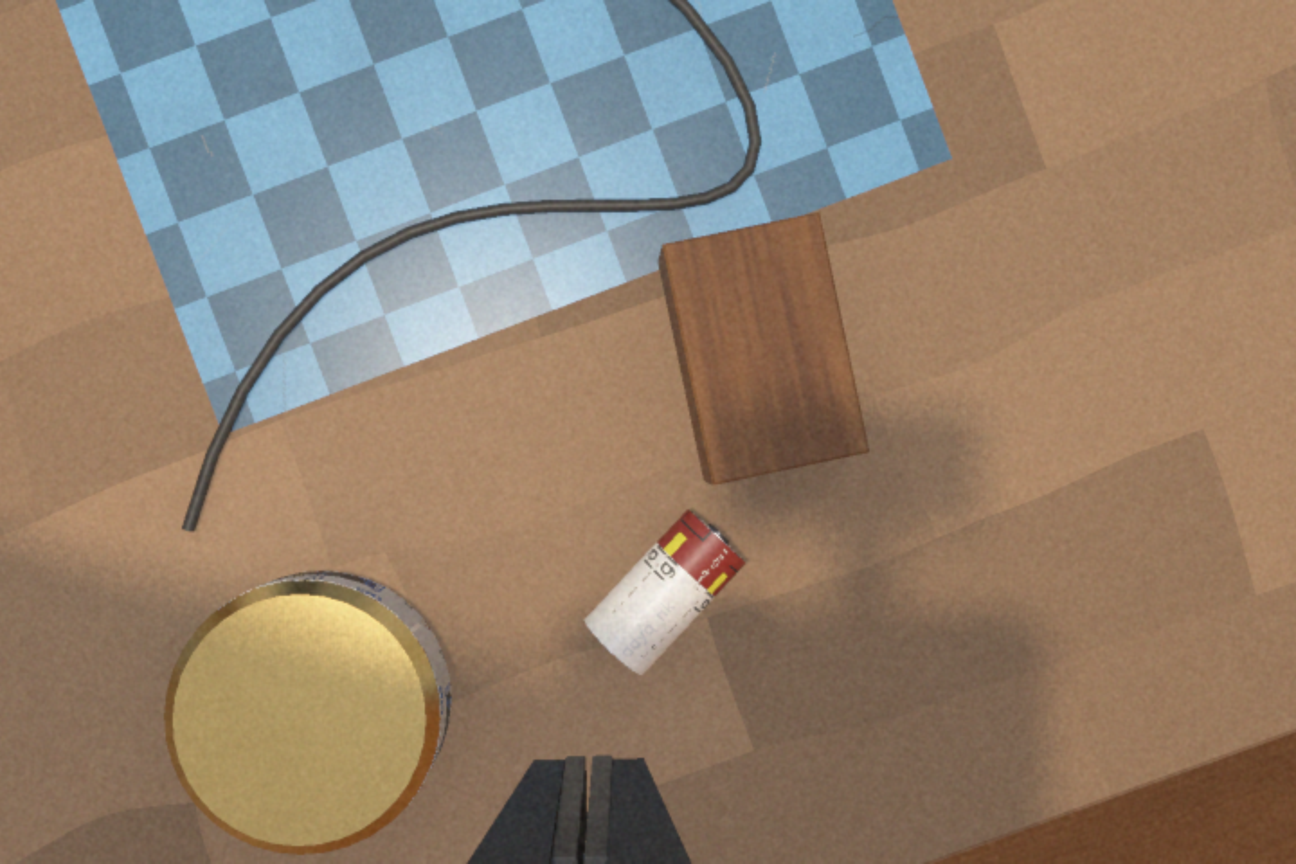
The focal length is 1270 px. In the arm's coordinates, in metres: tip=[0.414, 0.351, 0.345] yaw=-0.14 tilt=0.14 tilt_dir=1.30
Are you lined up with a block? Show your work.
Block: pixel (762, 350)
Where the gripper would land: (604, 557)
Offset right in the picture ≈ 0.049 m
Offset up in the picture ≈ 0.067 m
Picture right, in the arm's axes = (cos(yaw), sin(yaw)) = (cos(-0.14), sin(-0.14)) = (0.990, -0.140)
Picture up, in the arm's axes = (-sin(yaw), cos(yaw)) = (0.140, 0.990)
Move = offset right × picture right + offset up × picture up = 0.049 × (0.990, -0.140) + 0.067 × (0.140, 0.990) = (0.058, 0.059) m
New position = tip + move = (0.414, 0.351) + (0.058, 0.059) = (0.472, 0.410) m
Length of the move = √(0.058² + 0.059²) = 0.083 m
Lined up (within 0.02 m)? 0.083 ≥ 0.02, so no
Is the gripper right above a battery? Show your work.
Battery: pixel (665, 593)
Where the gripper would land: (604, 557)
Offset right in the picture ≈ 0.019 m
Offset up in the picture ≈ -0.009 m
Picture right, in the arm's axes = (cos(yaw), sin(yaw)) = (cos(-0.14), sin(-0.14)) = (0.990, -0.140)
Picture up, in the arm's axes = (-sin(yaw), cos(yaw)) = (0.140, 0.990)
Move = offset right × picture right + offset up × picture up = 0.019 × (0.990, -0.140) + (-0.009) × (0.140, 0.990) = (0.018, -0.012) m
New position = tip + move = (0.414, 0.351) + (0.018, -0.012) = (0.432, 0.339) m
Length of the move = √(0.018² + (-0.012)²) = 0.022 m
Lined up (within 0.02 m)? 0.022 ≥ 0.02, so no
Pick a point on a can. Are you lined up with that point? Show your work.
Can: pixel (308, 711)
Where the gripper would land: (604, 557)
Offset right in the picture ≈ -0.091 m
Offset up in the picture ≈ -0.043 m
Picture right, in the arm's axes = (cos(yaw), sin(yaw)) = (cos(-0.14), sin(-0.14)) = (0.990, -0.140)
Picture up, in the arm's axes = (-sin(yaw), cos(yaw)) = (0.140, 0.990)
Move = offset right × picture right + offset up × picture up = -0.091 × (0.990, -0.140) + (-0.043) × (0.140, 0.990) = (-0.096, -0.030) m
New position = tip + move = (0.414, 0.351) + (-0.096, -0.030) = (0.318, 0.321) m
Length of the move = √((-0.096)² + (-0.030)²) = 0.101 m
Lined up (within 0.02 m)? 0.101 ≥ 0.02, so no
